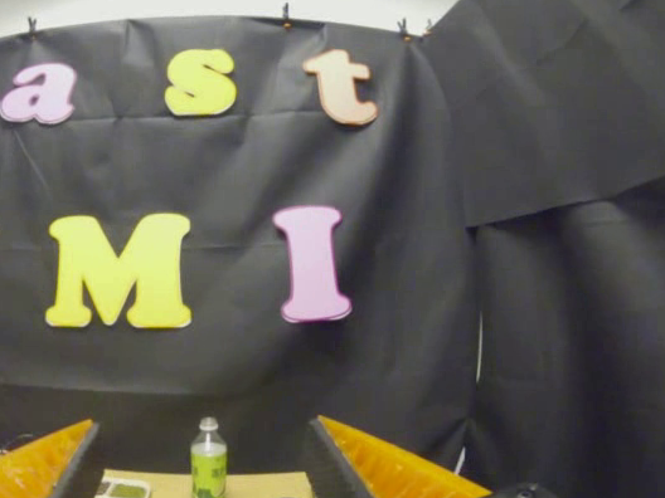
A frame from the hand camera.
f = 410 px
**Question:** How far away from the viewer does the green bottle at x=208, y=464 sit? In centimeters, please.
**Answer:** Approximately 55.7 cm.

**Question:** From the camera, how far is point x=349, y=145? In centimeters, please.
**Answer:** Close to 107.7 cm.

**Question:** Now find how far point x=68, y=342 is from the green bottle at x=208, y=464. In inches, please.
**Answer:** Approximately 19.7 in.

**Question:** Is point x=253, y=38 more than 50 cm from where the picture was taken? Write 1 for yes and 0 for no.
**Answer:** 1

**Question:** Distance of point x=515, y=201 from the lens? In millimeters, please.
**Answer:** The depth is 916 mm.

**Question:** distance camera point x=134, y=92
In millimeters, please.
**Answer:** 958 mm from the camera.

